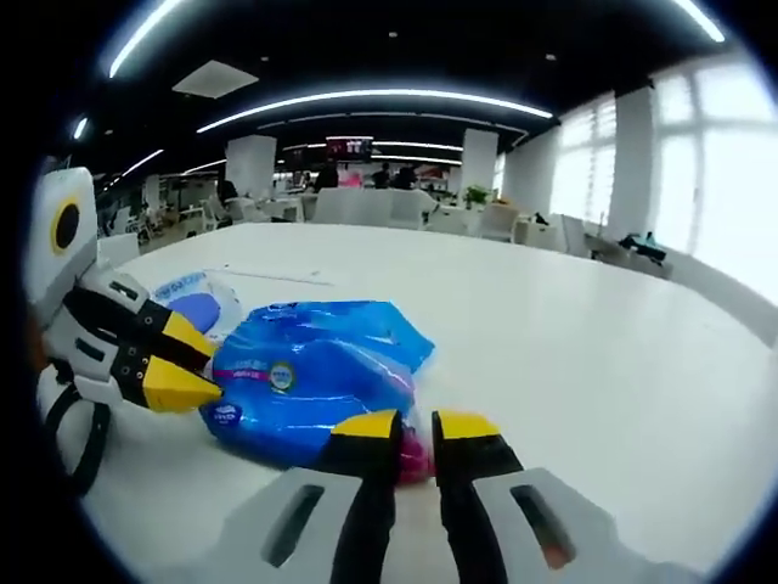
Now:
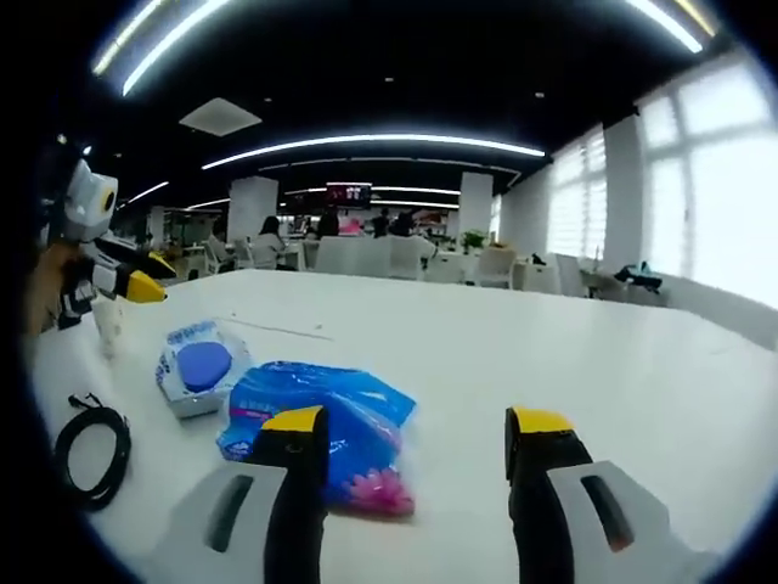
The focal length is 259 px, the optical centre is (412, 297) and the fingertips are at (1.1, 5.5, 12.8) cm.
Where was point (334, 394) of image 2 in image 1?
[337, 341]
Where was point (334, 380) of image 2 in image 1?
[337, 327]
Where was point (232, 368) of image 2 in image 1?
[221, 318]
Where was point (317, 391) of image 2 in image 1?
[317, 341]
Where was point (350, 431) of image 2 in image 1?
[356, 382]
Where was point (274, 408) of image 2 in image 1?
[266, 364]
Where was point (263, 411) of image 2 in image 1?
[252, 369]
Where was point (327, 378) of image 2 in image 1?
[328, 326]
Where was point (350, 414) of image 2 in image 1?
[355, 361]
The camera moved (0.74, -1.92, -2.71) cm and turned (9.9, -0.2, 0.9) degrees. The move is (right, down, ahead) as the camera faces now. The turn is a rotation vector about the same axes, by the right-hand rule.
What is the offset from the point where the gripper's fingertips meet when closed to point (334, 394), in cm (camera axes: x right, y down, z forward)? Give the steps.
In image 1: (337, 341)
Lens distortion: too large to triangulate
Depth by eye ≈ 14.9 cm
Right of the camera ≈ -4.9 cm
Down from the camera ≈ 6.1 cm
Offset = (right, down, depth) - fingertips = (-4.9, 6.1, 14.9) - (1.1, 5.5, 12.8) = (-6.0, 0.6, 2.1) cm
Between the fingers? no
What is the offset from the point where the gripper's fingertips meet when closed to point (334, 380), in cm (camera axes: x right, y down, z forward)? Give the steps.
In image 1: (337, 327)
Lens distortion: too large to triangulate
Depth by eye ≈ 16.1 cm
Right of the camera ≈ -5.2 cm
Down from the camera ≈ 5.5 cm
Offset = (right, down, depth) - fingertips = (-5.2, 5.5, 16.1) - (1.1, 5.5, 12.8) = (-6.3, 0.0, 3.3) cm
Between the fingers? no
